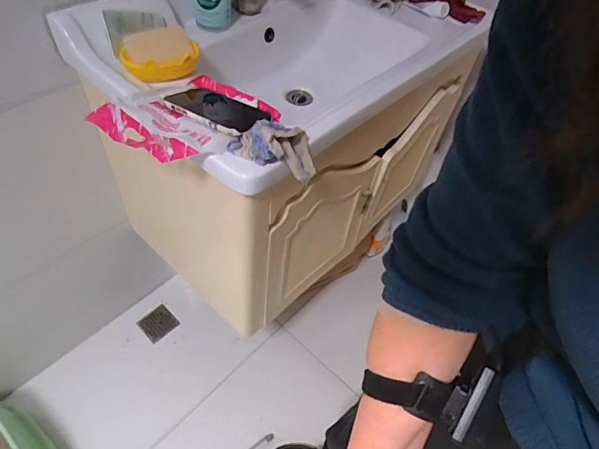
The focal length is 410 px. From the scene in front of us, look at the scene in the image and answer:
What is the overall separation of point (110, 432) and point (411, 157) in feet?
3.563

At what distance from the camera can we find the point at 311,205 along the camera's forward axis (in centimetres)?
76.6

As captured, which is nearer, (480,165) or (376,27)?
(480,165)

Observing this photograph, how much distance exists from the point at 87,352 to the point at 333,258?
2.552 feet

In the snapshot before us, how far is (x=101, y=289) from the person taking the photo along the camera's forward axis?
1.213 meters

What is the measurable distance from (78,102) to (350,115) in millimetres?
544

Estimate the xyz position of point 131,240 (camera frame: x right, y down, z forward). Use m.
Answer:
(-0.497, 0.047, 1.189)

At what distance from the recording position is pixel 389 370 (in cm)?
34.0

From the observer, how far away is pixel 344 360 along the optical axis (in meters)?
1.308

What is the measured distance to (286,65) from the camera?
0.968 meters

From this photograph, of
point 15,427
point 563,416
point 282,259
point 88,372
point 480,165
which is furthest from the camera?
point 88,372

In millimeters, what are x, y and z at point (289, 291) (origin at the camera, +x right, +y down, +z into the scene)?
(-23, 157, 950)

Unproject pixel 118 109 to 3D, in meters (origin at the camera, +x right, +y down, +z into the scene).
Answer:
(-0.250, -0.160, 0.557)

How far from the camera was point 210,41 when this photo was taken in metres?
0.819

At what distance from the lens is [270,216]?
0.662 meters

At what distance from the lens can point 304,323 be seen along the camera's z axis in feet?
4.397

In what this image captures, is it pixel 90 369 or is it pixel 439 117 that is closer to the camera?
pixel 439 117

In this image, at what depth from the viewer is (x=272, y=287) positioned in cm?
84.2

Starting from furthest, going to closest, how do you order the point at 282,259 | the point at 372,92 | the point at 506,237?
the point at 282,259 → the point at 372,92 → the point at 506,237

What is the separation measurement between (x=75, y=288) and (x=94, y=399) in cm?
31.3

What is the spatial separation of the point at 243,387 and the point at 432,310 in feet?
3.420

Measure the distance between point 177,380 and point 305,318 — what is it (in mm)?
436

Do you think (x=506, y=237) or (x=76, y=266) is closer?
(x=506, y=237)
